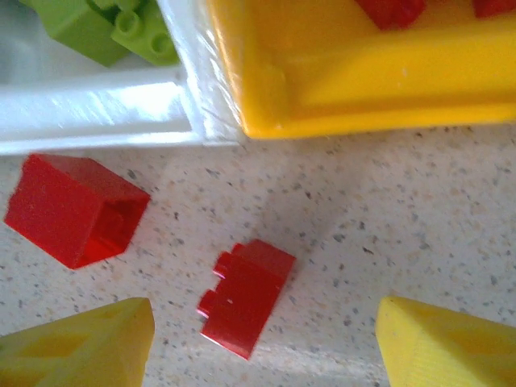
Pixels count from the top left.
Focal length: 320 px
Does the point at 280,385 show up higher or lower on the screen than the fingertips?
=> Lower
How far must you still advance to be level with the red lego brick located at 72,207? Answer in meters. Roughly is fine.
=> Approximately 0.04 m
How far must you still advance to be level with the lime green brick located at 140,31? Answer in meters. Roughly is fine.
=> Approximately 0.06 m
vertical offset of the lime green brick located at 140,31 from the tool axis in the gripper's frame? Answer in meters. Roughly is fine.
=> 0.08 m up
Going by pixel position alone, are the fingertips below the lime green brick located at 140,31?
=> Yes
